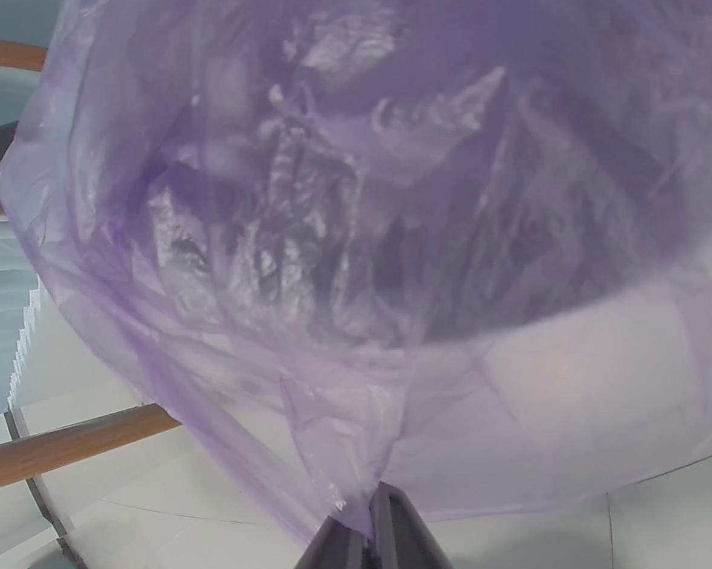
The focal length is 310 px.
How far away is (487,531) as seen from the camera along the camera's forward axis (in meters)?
0.28

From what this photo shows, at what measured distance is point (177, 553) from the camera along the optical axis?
22.30 inches

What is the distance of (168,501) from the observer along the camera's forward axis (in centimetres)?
57.6

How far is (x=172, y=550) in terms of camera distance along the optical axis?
1.892 ft

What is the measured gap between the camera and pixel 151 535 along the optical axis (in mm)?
628

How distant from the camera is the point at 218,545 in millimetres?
489

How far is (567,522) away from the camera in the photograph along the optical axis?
9.34 inches

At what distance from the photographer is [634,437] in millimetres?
213

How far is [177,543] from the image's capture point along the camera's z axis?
562 millimetres
